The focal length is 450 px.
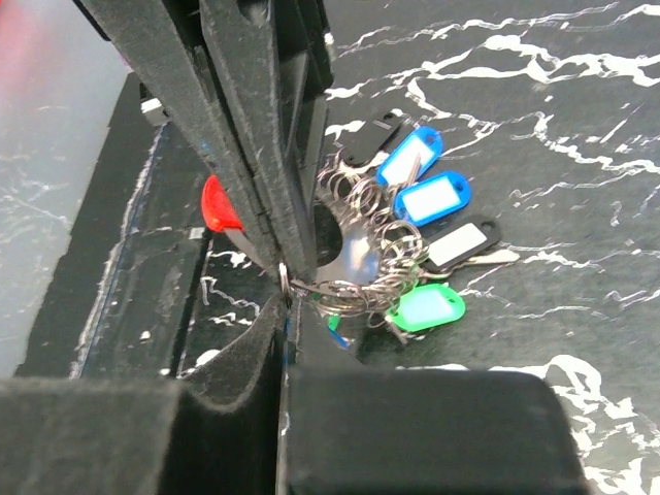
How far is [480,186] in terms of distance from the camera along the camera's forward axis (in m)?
0.26

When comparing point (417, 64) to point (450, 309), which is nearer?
point (450, 309)

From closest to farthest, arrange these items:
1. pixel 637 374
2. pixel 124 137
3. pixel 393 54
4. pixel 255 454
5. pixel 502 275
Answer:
1. pixel 255 454
2. pixel 637 374
3. pixel 502 275
4. pixel 393 54
5. pixel 124 137

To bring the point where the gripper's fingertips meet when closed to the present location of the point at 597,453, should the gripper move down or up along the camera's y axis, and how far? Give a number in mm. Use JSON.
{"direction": "down", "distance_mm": 67}

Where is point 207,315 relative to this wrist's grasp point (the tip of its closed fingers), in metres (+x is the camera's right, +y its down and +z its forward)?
(-0.061, 0.022, 0.121)

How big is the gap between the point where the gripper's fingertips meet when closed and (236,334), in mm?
120

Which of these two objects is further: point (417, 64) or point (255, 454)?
point (417, 64)

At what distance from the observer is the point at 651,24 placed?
274mm

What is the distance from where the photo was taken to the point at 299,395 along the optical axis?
0.127ft

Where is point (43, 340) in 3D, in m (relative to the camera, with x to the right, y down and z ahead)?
(-0.196, 0.064, 0.295)

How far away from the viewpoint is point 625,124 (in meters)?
0.25

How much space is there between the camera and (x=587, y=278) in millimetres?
220

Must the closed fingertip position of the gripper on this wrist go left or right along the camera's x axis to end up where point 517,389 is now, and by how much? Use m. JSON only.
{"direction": "right", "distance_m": 0.027}

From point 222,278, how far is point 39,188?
8.46 inches

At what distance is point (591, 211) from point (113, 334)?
0.950 ft

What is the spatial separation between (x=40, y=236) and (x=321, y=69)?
0.29m

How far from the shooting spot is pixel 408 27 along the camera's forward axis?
0.33 meters

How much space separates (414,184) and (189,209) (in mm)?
158

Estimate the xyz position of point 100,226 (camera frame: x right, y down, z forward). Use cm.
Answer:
(-17.2, -1.6, 32.8)

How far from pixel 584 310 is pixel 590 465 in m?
0.21

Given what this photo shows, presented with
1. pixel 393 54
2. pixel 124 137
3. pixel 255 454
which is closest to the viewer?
pixel 255 454

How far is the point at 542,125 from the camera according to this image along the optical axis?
264mm

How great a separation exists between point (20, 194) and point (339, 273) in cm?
32.6

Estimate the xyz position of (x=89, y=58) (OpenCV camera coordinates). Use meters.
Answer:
(-0.244, -0.192, 0.443)

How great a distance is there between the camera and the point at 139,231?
318mm

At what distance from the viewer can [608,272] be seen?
218mm
